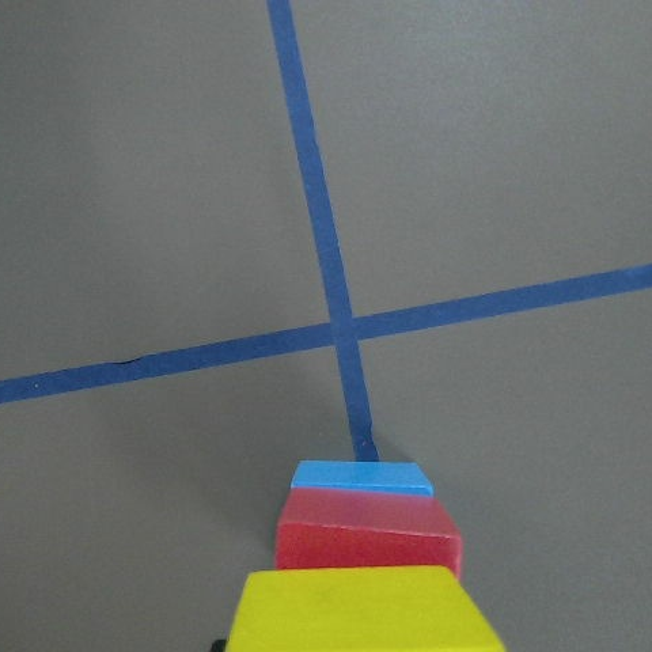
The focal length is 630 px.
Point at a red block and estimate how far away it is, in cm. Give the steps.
Position in the image: (330, 529)
Opposite edges: (278, 528), (460, 534)
Size in the image = √((460 - 278)² + (534 - 528)²) = 182 px
Actual size ≈ 5.3 cm
Distance from the camera = focal length · actual size / size in the image = 630 · 5.3 / 182 = 18.3 cm
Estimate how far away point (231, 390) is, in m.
0.27
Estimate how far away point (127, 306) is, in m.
0.28
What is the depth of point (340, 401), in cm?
27.0
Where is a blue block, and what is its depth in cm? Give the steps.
Position in the image: (360, 476)
Opposite edges: (294, 471), (429, 480)
Size in the image = √((429 - 294)² + (480 - 471)²) = 135 px
Actual size ≈ 5.1 cm
Distance from the camera = focal length · actual size / size in the image = 630 · 5.1 / 135 = 23.8 cm
